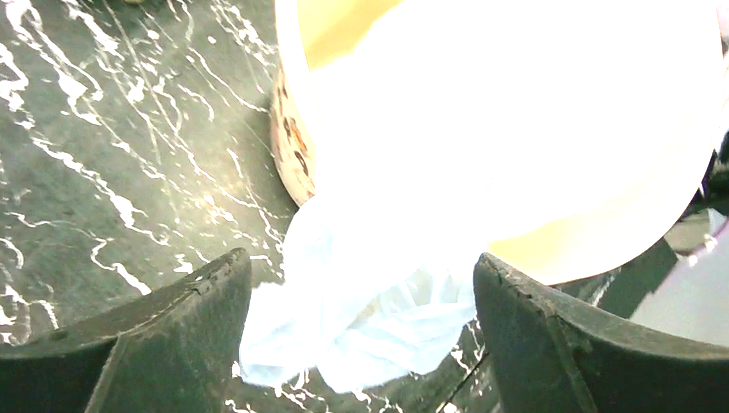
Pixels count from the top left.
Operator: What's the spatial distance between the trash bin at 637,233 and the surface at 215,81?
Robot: 34.8 centimeters
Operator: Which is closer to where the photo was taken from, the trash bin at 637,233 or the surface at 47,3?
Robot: the trash bin at 637,233
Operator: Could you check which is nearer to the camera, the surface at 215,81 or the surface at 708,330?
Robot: the surface at 215,81
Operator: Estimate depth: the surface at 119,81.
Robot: 36.1 centimeters
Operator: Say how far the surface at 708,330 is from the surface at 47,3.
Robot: 81.4 centimeters
